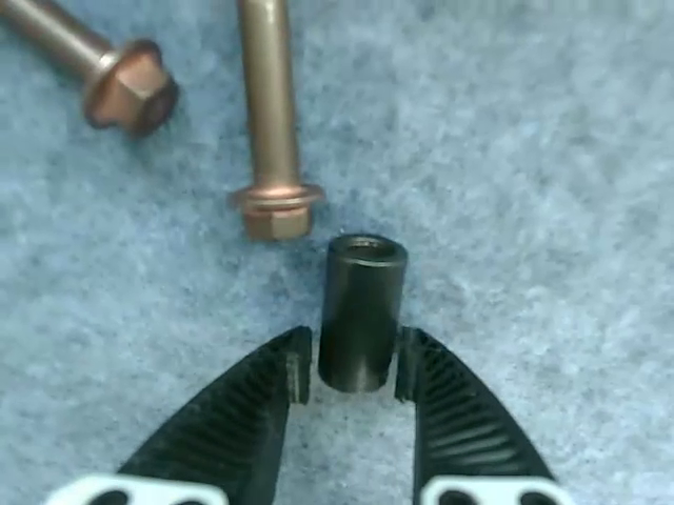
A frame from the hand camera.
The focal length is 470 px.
<question>Estimate the distance from the camera to the black sleeve at (363,306).</question>
<answer>The black sleeve at (363,306) lies at roughly 4.0 in from the camera.</answer>
<question>Tell me how wide the black sleeve at (363,306) is.</question>
<answer>Side to side, the width of the black sleeve at (363,306) is about 0.7 in.</answer>
<question>How long is the black sleeve at (363,306) please?</question>
<answer>The longest visible dimension of the black sleeve at (363,306) is 1.5 in.</answer>
